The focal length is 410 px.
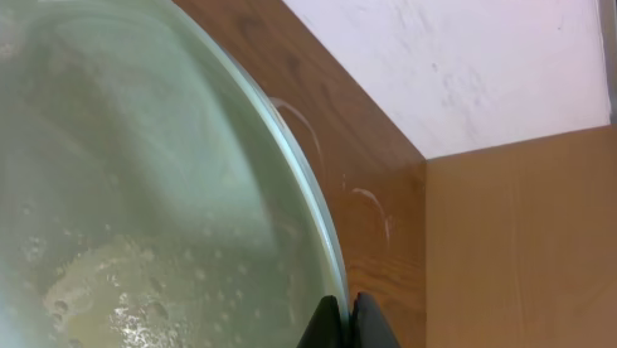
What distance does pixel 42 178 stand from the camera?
13.4 cm

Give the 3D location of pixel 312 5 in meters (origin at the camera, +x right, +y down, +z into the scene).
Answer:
(0.007, -0.234, 0.570)

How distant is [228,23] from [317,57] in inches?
6.96

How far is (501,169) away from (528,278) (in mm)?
221

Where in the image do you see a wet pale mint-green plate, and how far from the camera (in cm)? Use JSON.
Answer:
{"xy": [102, 206], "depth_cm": 13.0}

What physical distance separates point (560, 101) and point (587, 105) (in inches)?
1.99

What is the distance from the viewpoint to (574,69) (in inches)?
24.12

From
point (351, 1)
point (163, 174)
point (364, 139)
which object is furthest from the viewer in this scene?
point (364, 139)

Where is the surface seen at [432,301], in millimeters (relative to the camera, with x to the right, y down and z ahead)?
(245, 251, 786)

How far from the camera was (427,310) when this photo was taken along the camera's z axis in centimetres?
77.8

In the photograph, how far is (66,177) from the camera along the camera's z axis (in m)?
0.132

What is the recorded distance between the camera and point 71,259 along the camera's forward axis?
0.134m

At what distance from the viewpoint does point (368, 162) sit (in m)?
0.684

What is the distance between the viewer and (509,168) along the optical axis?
31.32 inches

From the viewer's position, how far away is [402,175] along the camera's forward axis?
78.5 centimetres

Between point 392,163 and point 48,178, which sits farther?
point 392,163

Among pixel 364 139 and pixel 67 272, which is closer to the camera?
pixel 67 272

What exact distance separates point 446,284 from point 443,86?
0.381 metres
